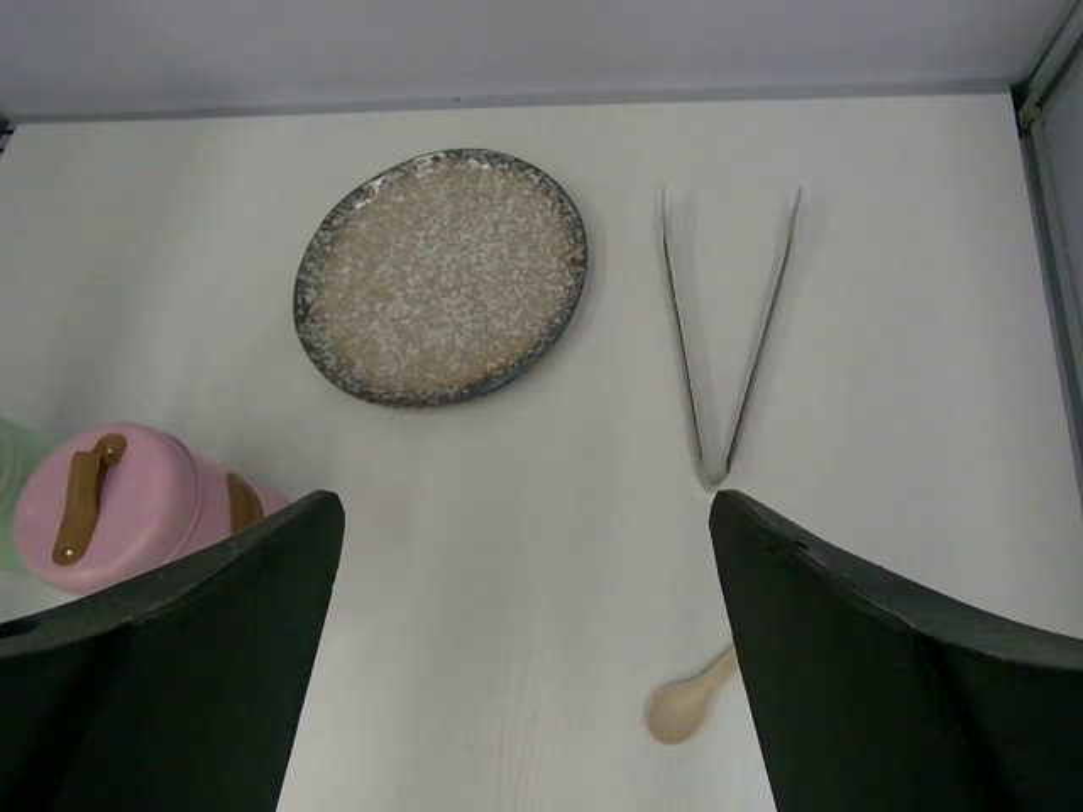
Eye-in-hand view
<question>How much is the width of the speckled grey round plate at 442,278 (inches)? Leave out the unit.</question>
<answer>10.7</answer>
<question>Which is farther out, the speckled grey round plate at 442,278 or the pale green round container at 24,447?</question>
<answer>speckled grey round plate</answer>
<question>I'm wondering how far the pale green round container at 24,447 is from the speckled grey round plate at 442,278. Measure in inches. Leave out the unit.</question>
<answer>13.5</answer>
